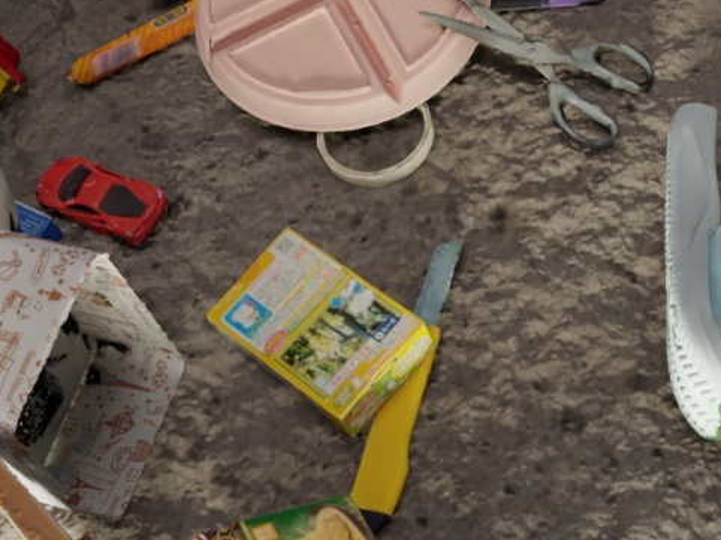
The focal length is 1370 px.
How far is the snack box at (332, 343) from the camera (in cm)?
93.0
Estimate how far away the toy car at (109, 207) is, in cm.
101.8
